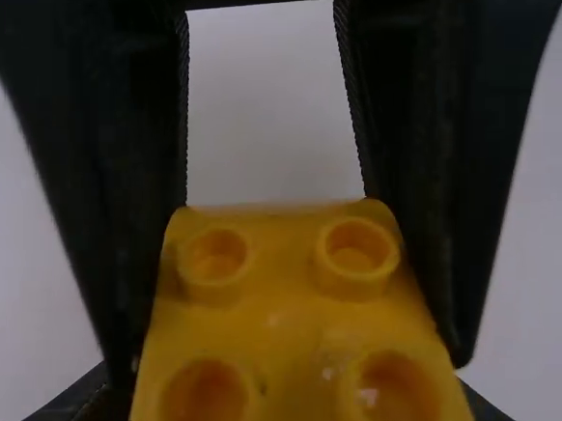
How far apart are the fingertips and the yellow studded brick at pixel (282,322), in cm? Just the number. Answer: 5.1
